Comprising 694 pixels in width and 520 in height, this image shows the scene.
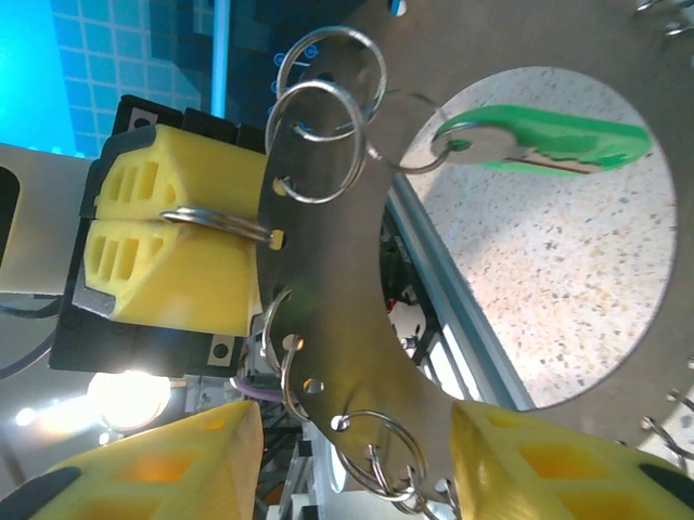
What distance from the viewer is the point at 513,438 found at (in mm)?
71

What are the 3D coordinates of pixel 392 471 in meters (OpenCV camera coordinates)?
(0.010, 0.049, 0.100)

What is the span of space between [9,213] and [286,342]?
0.346ft

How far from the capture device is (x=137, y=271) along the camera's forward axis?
96mm

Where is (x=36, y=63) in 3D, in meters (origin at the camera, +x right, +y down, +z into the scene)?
(-0.399, -0.257, 0.537)

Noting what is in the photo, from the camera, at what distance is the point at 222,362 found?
0.559 feet

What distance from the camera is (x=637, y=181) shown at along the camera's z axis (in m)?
0.176

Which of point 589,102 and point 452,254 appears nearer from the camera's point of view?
point 589,102

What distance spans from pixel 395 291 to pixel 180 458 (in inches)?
13.70

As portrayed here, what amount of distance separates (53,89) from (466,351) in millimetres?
616

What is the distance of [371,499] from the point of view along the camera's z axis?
0.447 meters

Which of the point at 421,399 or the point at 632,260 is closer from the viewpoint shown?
the point at 421,399

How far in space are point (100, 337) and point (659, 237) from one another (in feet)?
0.690

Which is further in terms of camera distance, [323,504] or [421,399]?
[323,504]

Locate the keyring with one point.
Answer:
(281, 232)

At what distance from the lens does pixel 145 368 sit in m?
0.151

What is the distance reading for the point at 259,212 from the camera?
8.8 cm

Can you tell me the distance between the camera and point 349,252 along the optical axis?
9.1 centimetres
